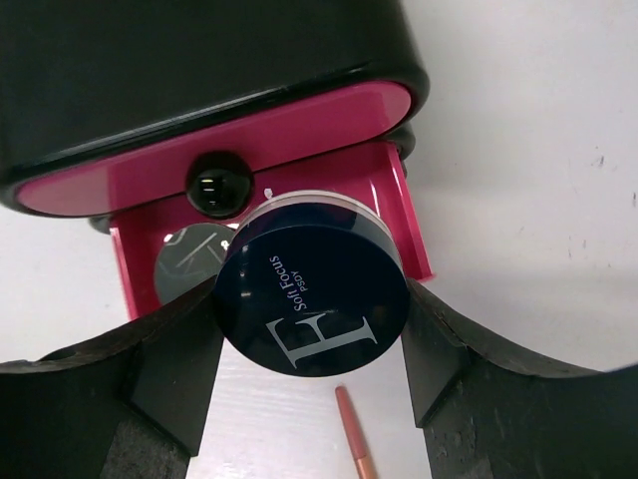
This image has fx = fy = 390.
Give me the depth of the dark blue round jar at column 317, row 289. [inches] Approximately 4.8 in.
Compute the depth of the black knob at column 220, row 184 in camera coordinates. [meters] Approximately 0.163 m.
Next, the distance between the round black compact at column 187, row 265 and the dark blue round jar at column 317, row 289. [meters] Approximately 0.129 m.
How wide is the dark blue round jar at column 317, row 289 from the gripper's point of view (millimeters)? Approximately 59 mm.
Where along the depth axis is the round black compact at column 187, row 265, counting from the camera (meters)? Approximately 0.224 m.
